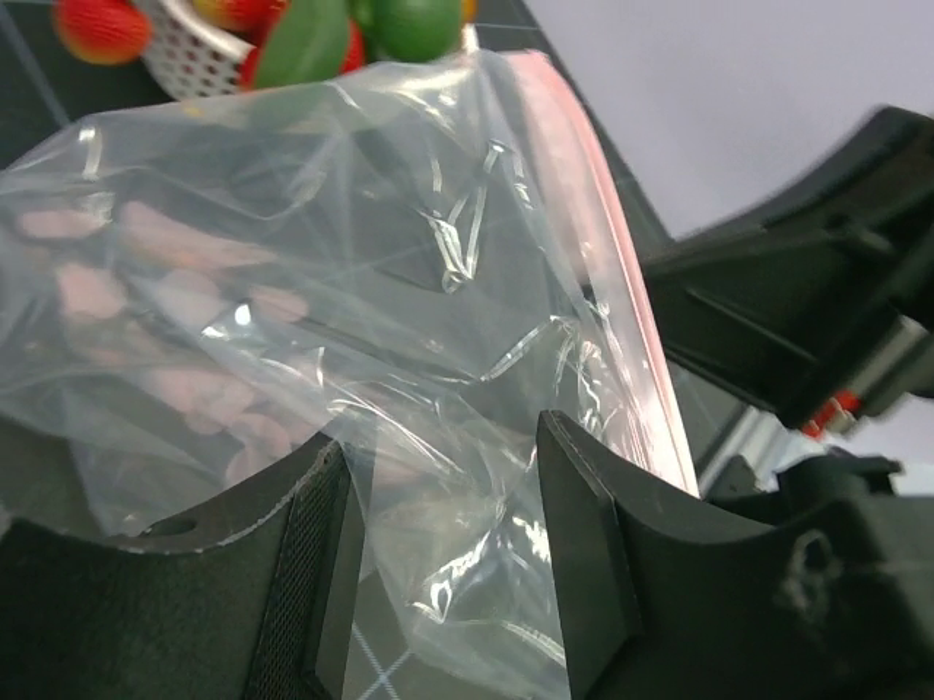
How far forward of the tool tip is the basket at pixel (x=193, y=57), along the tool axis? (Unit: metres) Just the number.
0.243
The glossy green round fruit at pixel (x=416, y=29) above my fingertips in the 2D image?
yes
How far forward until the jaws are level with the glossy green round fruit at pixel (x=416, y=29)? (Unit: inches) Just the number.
10.9
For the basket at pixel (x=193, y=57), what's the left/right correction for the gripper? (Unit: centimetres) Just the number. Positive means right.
-14.5
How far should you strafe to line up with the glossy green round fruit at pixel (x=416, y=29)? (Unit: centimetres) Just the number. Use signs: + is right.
-2.5
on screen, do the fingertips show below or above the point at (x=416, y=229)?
below
